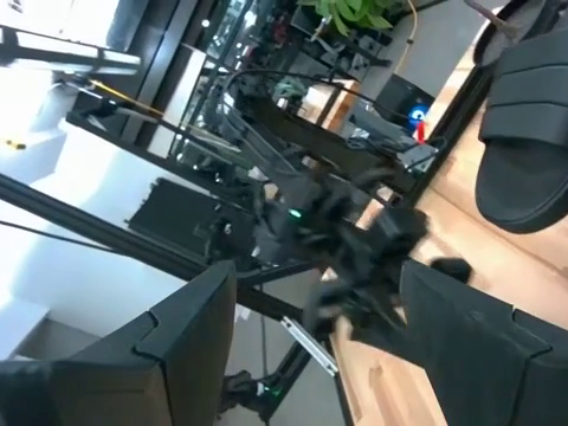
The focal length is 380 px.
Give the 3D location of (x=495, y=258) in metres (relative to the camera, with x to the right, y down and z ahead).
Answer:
(0.285, 0.061, 0.511)

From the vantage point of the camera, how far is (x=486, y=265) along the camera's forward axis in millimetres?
521

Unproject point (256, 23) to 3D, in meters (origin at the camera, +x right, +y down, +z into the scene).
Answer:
(-0.349, -2.401, 4.832)

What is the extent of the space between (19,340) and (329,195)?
4.835 m

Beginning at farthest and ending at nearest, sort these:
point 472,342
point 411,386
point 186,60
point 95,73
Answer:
point 186,60
point 95,73
point 411,386
point 472,342

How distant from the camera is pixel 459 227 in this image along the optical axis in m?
0.608

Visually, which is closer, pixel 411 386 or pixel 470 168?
pixel 411 386

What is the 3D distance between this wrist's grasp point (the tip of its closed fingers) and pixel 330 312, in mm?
238

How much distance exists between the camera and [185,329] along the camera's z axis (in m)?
0.068

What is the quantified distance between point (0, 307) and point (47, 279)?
56.0 centimetres

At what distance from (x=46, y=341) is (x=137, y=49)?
3650mm

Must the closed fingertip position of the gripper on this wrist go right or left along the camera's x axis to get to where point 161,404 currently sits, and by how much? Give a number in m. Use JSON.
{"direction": "left", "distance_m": 0.031}

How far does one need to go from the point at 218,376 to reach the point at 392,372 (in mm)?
582

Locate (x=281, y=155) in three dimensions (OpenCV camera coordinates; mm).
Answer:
(-4, -75, 502)

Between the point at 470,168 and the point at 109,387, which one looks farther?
the point at 470,168

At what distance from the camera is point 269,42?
4.907 m

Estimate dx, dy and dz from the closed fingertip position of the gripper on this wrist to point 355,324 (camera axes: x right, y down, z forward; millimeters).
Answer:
(51, 82, 233)

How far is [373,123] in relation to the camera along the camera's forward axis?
180.5cm

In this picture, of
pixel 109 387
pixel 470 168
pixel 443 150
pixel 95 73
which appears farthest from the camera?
pixel 95 73

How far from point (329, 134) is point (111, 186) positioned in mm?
4234

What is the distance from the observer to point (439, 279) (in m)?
0.090

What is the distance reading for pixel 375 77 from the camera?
4.381 metres

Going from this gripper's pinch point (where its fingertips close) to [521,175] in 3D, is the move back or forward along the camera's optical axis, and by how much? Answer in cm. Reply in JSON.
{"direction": "forward", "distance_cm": 18.7}

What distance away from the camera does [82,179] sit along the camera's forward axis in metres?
4.331

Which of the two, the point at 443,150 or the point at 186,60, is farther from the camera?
the point at 186,60

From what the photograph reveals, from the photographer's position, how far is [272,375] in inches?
37.09

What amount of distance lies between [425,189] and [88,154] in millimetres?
4364
